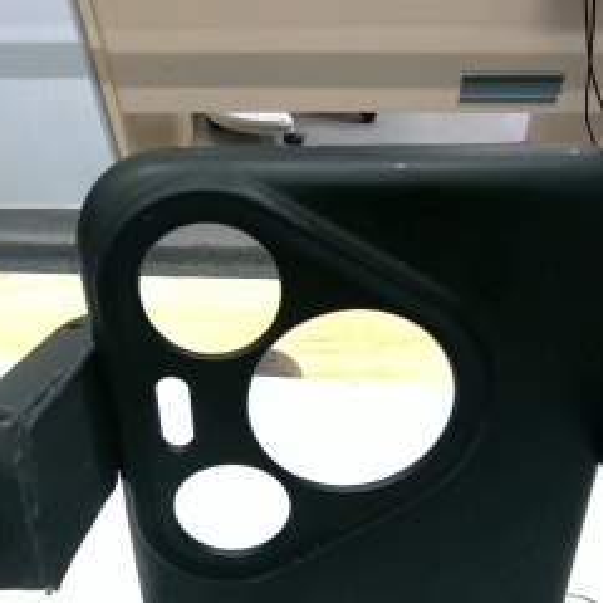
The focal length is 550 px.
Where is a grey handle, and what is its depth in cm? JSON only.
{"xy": [511, 86], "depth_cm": 117.7}
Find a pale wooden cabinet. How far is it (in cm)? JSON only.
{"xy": [342, 64], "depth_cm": 117.3}
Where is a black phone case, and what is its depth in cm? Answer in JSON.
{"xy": [430, 378], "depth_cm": 26.6}
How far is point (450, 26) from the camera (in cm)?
110.5
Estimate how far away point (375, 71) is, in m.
1.179
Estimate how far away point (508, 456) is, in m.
0.086
